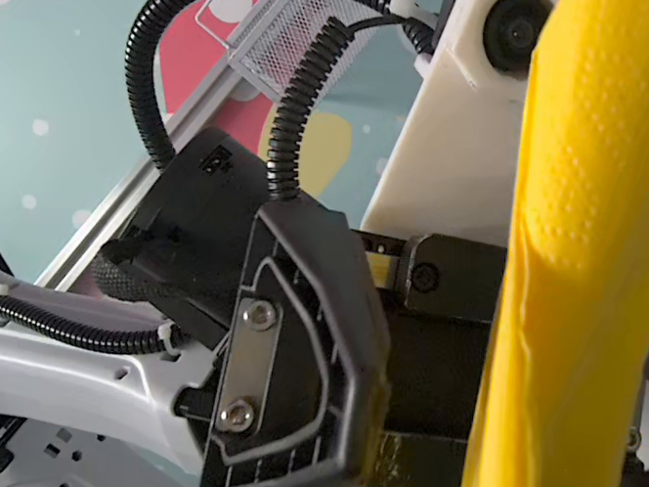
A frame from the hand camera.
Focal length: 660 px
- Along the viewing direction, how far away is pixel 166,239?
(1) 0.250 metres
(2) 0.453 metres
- 1
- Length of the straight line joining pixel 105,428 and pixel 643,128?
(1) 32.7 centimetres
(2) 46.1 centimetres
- 1
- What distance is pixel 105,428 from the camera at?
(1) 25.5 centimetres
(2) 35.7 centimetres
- 2
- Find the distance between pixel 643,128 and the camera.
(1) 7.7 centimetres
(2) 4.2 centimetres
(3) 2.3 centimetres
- 1
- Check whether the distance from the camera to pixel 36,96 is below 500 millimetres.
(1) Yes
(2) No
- 2
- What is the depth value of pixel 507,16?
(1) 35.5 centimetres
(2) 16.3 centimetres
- 2
